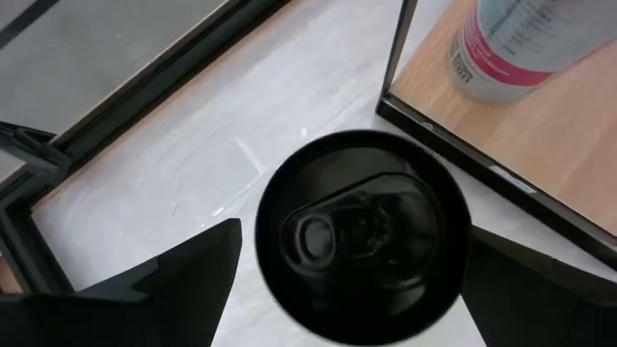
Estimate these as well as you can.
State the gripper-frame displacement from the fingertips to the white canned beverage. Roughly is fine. Right by 8 centimeters, up by 7 centimeters and forward by 4 centimeters
